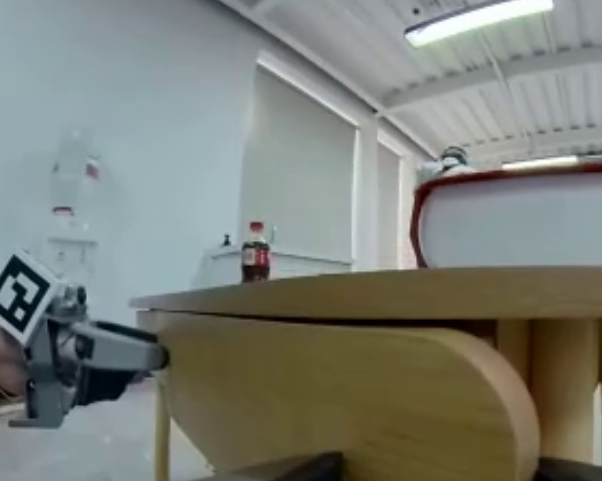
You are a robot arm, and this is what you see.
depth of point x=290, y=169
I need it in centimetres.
329.5 cm
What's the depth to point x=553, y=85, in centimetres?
293.3 cm
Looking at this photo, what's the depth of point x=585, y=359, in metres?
0.098 m
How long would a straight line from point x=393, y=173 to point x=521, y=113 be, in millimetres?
1961 mm
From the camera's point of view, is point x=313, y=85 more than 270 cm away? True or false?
True
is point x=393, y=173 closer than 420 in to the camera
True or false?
True
